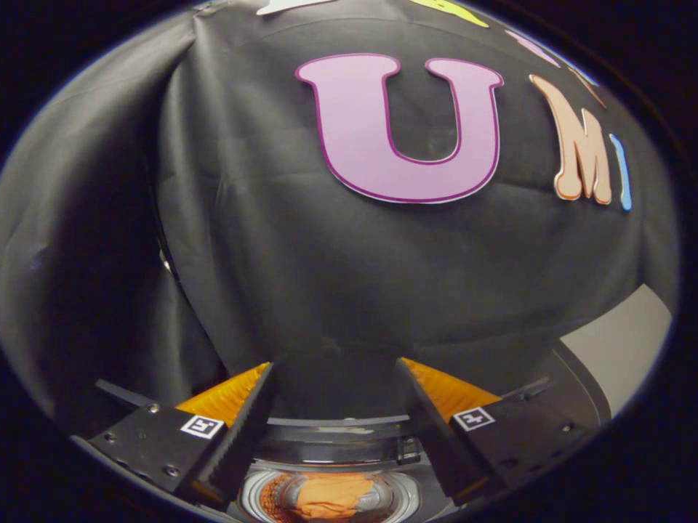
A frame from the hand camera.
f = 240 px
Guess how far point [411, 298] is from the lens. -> Approximately 32.2 cm
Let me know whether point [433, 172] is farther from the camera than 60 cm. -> No
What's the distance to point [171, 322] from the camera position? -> Approximately 28.5 cm
